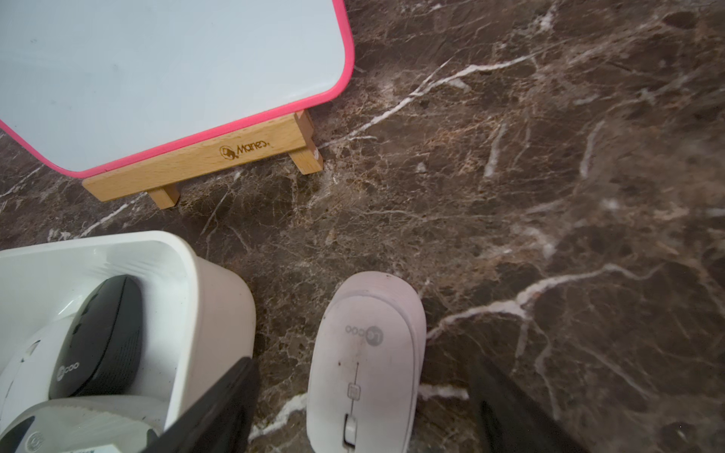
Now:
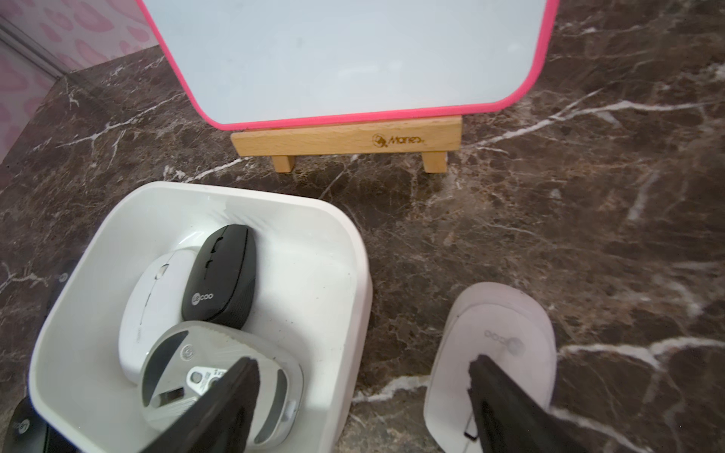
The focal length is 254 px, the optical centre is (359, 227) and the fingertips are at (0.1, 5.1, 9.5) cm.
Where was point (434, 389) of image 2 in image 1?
[310, 404]
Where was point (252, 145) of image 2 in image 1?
[107, 187]
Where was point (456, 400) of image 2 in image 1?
[330, 411]
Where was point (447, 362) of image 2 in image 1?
[318, 371]
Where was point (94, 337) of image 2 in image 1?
out of view
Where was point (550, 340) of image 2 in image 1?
[414, 318]
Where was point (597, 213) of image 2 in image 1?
[458, 177]
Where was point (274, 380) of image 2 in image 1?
[143, 444]
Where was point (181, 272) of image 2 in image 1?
[55, 345]
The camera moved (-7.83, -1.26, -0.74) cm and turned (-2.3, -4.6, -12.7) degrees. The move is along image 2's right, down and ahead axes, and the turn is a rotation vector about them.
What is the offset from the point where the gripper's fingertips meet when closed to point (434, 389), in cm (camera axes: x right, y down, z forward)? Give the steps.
Match in image 1: (310, 404)
Lens distortion: small
Without the rotation = (310, 404) rotated by (2.3, 4.6, 12.7) degrees = (297, 374)
Shift in x = 297 - 434 = -137 px
Pixels from centre = 297 - 359 = -62 px
Depth = (focal length * move right - pixels from centre * move ahead) / shift = (254 * (-7.83) - (-62) * (-0.74)) / (-137) = (-1988.82 - 45.88) / (-137) = -2034.7 / (-137) = 14.9 cm
Right of the camera ~ 4.4 cm
Down from the camera ~ 8.9 cm
Offset = (right, down, depth) - fingertips = (4.4, 8.9, 14.9) - (0.1, 5.1, 9.5) = (4.3, 3.8, 5.4) cm
Between the fingers? no
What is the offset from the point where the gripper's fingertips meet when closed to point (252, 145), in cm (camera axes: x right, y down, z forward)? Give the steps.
Match in image 1: (107, 187)
Lens distortion: small
Without the rotation = (107, 187) rotated by (2.3, 4.6, 12.7) degrees = (157, 130)
Shift in x = 157 - 252 = -95 px
Pixels from centre = 157 - 359 = -202 px
Depth = (focal length * move right - pixels from centre * move ahead) / shift = (254 * (-7.83) - (-202) * (-0.74)) / (-95) = (-1988.82 - 149.48) / (-95) = -2138.3 / (-95) = 22.5 cm
Right of the camera ~ -9.5 cm
Down from the camera ~ -6.8 cm
Offset = (right, down, depth) - fingertips = (-9.5, -6.8, 22.5) - (0.1, 5.1, 9.5) = (-9.6, -11.9, 13.0) cm
Between the fingers? no
